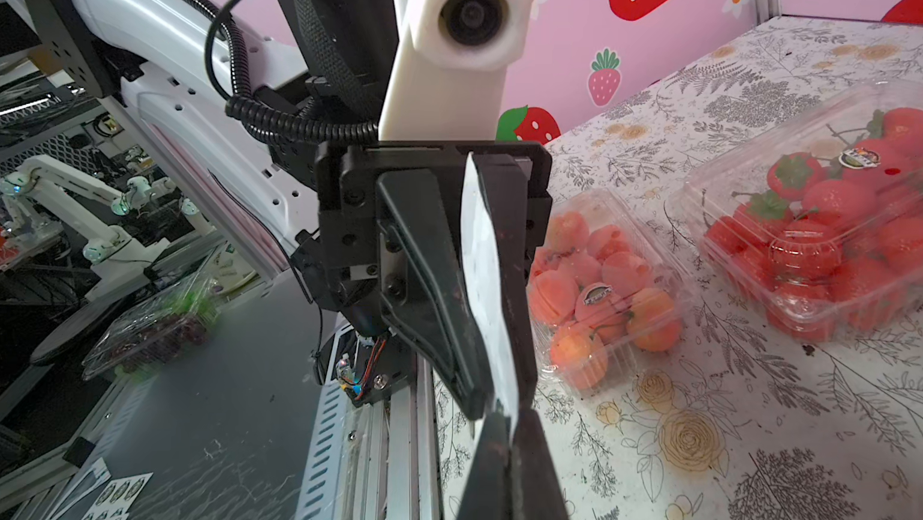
Input: What's the straight-line gap from fingertip to the strawberry box seen at (877, 201)?
Output: Approximately 314 mm.
